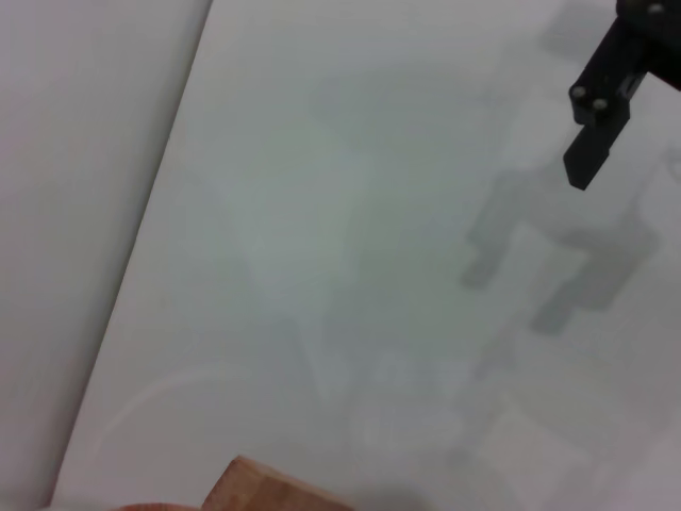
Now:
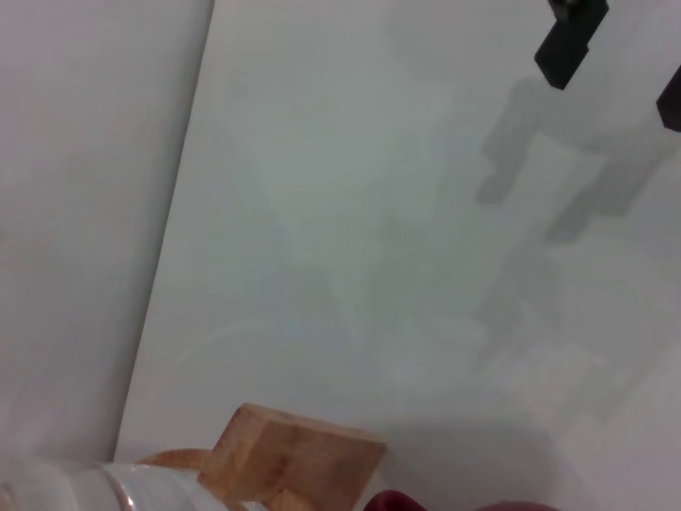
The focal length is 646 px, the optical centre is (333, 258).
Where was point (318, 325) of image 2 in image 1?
[287, 378]
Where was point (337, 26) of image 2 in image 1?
[324, 84]
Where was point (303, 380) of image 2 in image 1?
[268, 435]
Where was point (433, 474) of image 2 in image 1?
out of view
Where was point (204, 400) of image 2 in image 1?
[157, 451]
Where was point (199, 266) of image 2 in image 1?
[162, 308]
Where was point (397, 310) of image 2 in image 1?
[371, 368]
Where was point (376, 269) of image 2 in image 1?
[351, 325]
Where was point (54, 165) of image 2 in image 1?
[24, 189]
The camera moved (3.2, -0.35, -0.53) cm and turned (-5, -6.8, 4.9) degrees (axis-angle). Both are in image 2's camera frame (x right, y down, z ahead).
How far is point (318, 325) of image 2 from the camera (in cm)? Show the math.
In image 1: (287, 378)
Lens distortion: small
Without the rotation = (287, 378) rotated by (5, 6.8, -4.9) degrees = (372, 321)
Disparity in x = 372 - 318 = 54 px
Pixels from centre = 372 - 333 = 39 px
Depth = (focal length * move right - pixels from centre * move ahead) / disparity = (646 * 3.2 - 39 * (-0.53)) / 54 = (2067.2 - (-20.67)) / 54 = 2087.87 / 54 = 38.7 cm
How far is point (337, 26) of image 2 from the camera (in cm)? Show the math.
In image 1: (324, 84)
Lens distortion: small
Without the rotation = (324, 84) rotated by (5, 6.8, -4.9) degrees = (384, 19)
Disparity in x = 384 - 337 = 47 px
Pixels from centre = 384 - 333 = 51 px
Depth = (focal length * move right - pixels from centre * move ahead) / disparity = (646 * 3.2 - 51 * (-0.53)) / 47 = (2067.2 - (-27.03)) / 47 = 2094.23 / 47 = 44.6 cm
